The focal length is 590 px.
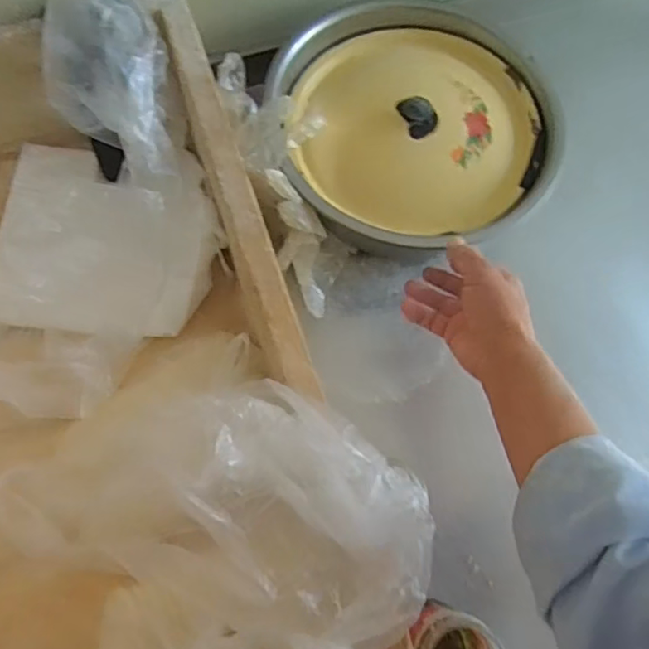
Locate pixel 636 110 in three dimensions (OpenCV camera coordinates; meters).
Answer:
(0.396, -0.272, 0.758)

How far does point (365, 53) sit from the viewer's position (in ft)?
1.99

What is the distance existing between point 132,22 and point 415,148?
0.28m

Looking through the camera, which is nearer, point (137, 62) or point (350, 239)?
point (137, 62)

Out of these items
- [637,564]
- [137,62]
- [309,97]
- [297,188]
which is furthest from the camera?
[309,97]

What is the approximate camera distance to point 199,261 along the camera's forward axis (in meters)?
0.55

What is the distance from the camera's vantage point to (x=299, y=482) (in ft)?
1.18

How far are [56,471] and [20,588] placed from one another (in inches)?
5.05

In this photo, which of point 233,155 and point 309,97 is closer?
point 233,155

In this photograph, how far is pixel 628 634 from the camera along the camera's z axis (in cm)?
31.0

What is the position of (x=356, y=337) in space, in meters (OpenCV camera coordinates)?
(0.033, 0.014, 0.616)

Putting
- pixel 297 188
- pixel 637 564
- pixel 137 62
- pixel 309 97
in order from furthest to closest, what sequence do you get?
pixel 309 97, pixel 297 188, pixel 137 62, pixel 637 564

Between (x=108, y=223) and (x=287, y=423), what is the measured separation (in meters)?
0.23

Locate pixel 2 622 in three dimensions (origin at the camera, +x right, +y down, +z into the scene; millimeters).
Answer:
(-266, 246, 484)

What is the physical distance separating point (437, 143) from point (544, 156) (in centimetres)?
10.8

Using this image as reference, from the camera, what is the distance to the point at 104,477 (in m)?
0.46

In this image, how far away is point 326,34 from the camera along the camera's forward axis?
0.61m

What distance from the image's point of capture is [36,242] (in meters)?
0.50

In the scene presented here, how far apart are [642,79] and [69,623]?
0.87m

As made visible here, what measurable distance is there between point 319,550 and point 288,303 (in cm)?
18.2

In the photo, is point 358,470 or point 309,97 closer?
point 358,470

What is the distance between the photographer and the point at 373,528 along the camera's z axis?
357 mm

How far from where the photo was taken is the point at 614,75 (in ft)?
2.46
